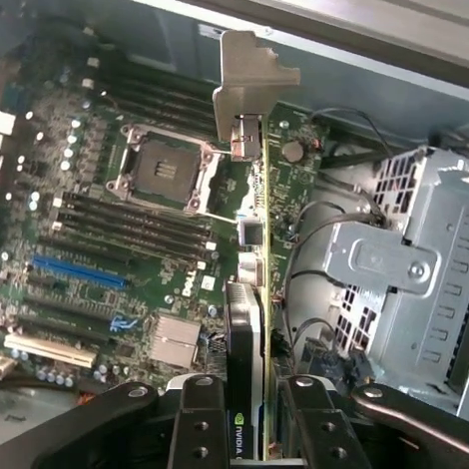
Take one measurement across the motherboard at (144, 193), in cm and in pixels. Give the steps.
Real span ≈ 30.8 cm
Edge pixels: (102, 385), (171, 74)
Apparent span = √((171 − 102)² + (385 − 74)²) = 319 px
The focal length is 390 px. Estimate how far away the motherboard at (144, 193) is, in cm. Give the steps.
Depth = focal length × real span / apparent span = 390 × 30.8 / 319 = 37.7 cm
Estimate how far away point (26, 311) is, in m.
0.384
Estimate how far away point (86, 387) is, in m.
0.375
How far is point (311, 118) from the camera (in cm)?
37.5
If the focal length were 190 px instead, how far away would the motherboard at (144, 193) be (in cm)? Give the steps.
Depth = focal length × real span / apparent span = 190 × 30.8 / 319 = 18.3 cm
